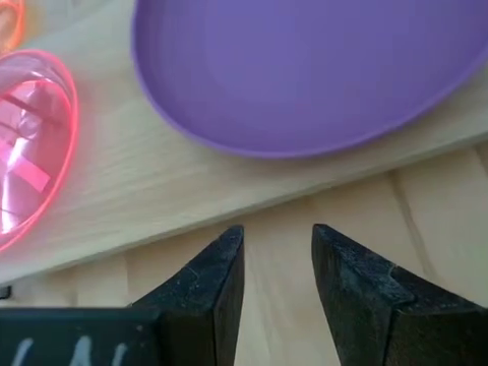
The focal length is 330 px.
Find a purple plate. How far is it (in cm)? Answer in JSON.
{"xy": [281, 77], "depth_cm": 18.5}
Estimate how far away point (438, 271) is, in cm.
17.0
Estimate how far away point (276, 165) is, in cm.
17.3
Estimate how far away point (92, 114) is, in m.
0.231
